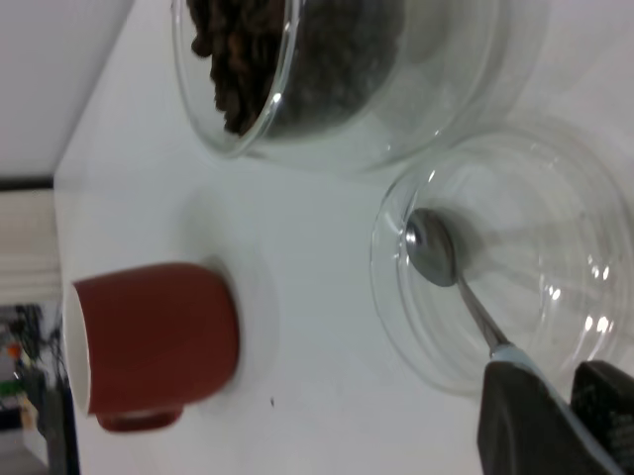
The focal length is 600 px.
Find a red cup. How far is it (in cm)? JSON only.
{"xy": [153, 335], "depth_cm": 33.5}
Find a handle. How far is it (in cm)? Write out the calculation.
Pixel: (120, 423)
Opposite edges: (100, 425), (180, 418)
Size in the image = sqrt((180 - 100)^2 + (425 - 418)^2) = 80 px
True size: about 5.3 cm
Depth = focal length * true size / size in the image = 600 * 5.3 / 80 = 39.8 cm
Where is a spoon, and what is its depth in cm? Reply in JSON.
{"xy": [428, 239], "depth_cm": 20.8}
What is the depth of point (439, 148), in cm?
21.1
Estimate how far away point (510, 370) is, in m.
0.119
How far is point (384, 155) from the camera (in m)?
0.239
